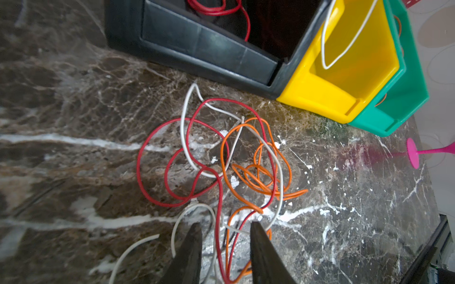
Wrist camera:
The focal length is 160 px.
[request] From the camera's view, to reach the marble at (86,99), which way must the yellow bin at (335,92) travel horizontally?
[reply] left
[request] Taking the marble at (86,99) as the reference, is the yellow bin at (335,92) farther or closer from the camera's point of view?
[reply] farther
